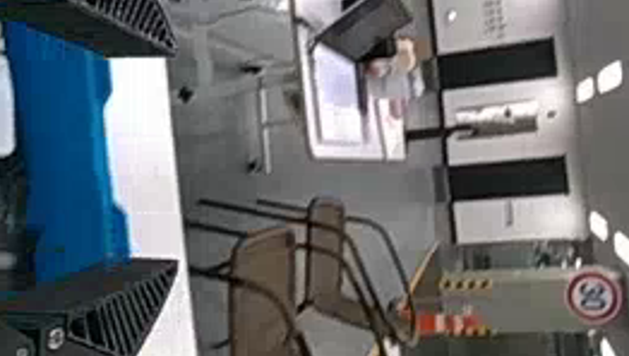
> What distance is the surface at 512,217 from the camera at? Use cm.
943 centimetres
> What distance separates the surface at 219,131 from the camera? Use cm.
224 centimetres
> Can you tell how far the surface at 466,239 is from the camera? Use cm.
970 centimetres
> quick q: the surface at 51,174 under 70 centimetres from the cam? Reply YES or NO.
YES
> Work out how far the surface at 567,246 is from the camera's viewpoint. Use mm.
9163 millimetres
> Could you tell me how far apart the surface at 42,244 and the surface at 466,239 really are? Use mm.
9859 millimetres
